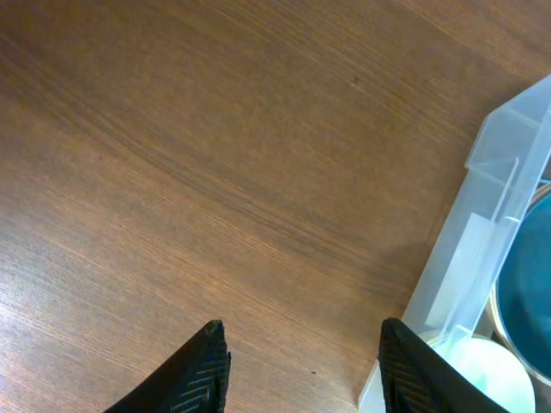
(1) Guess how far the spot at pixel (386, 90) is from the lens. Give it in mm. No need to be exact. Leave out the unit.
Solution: 372
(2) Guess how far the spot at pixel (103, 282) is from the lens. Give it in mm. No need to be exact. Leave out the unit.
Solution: 367
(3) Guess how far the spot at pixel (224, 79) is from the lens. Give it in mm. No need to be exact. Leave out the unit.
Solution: 371
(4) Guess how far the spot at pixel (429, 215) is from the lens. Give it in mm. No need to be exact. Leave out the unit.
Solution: 371
